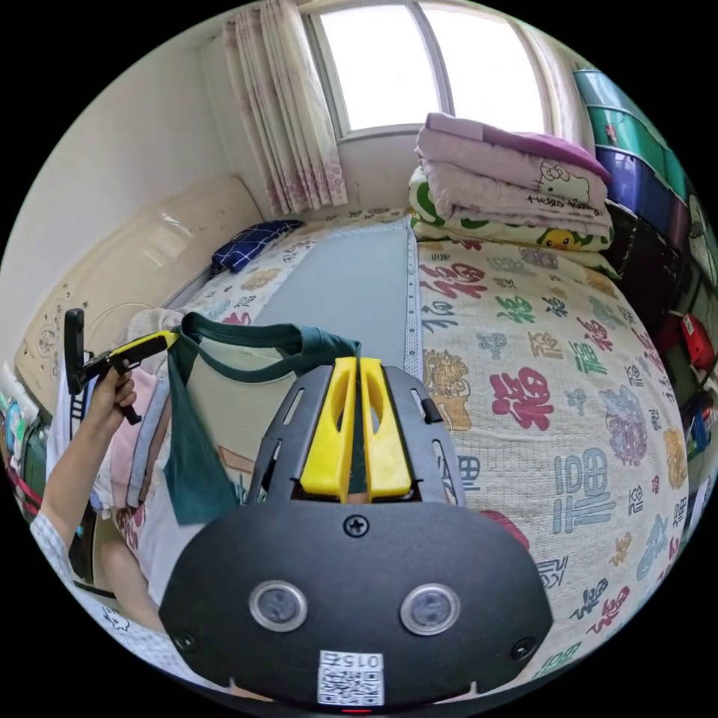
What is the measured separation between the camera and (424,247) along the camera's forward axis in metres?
0.758

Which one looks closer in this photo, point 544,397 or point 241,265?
point 544,397

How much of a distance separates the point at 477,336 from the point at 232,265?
1257 millimetres

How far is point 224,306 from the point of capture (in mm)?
783

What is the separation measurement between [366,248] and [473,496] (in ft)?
2.968

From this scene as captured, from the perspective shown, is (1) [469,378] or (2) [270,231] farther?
(2) [270,231]

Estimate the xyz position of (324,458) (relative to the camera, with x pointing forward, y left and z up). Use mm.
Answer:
(67, 11, -32)

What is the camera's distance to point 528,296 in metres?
0.484

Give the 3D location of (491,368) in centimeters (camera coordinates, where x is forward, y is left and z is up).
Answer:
(38.5, -28.0, -1.0)

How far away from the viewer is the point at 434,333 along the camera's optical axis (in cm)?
47.0

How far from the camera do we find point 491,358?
398 mm

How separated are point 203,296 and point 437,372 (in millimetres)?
1160

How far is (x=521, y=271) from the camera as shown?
563 millimetres

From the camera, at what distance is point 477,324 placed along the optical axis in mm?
459

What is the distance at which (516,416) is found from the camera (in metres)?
0.316

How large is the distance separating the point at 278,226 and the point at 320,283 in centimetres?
101.2

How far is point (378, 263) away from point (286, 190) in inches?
45.86

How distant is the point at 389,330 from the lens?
49.1cm

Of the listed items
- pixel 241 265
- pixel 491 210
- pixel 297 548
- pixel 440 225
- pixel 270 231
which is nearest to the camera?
pixel 297 548

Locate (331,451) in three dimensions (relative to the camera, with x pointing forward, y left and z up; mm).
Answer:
(69, 9, -30)

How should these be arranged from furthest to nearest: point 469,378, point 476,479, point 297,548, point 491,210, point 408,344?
point 491,210 > point 408,344 > point 469,378 > point 476,479 > point 297,548

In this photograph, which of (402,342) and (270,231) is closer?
(402,342)

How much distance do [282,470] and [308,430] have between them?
0.018 metres
